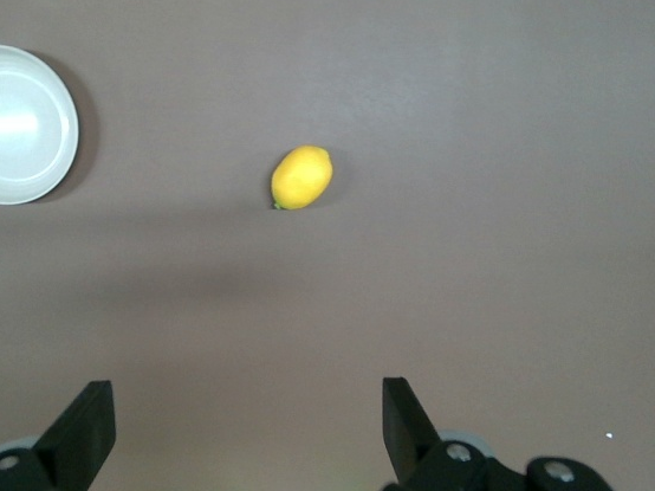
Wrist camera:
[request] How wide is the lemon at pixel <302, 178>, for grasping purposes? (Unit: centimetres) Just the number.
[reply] 7.2
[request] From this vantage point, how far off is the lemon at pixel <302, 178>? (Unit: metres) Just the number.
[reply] 0.544
